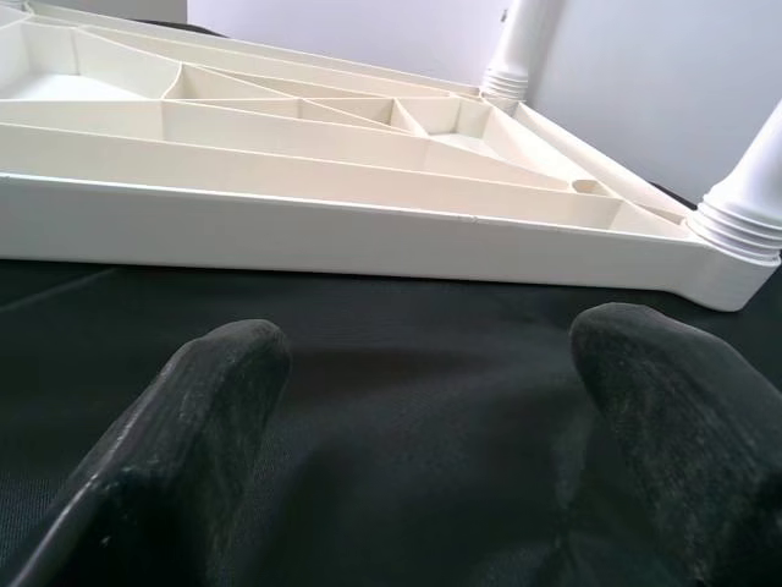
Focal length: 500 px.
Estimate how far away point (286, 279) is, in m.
0.180
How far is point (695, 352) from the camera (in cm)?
7.2
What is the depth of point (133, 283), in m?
0.163
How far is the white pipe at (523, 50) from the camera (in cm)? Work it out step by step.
True size ≈ 4.1 cm
Edge pixels: (499, 44), (537, 54)
Size in pixels = √((537 - 499)² + (54 - 44)²) = 39 px
Distance = focal length × true size / size in pixels = 500 × 4.1 / 39 = 52.6 cm
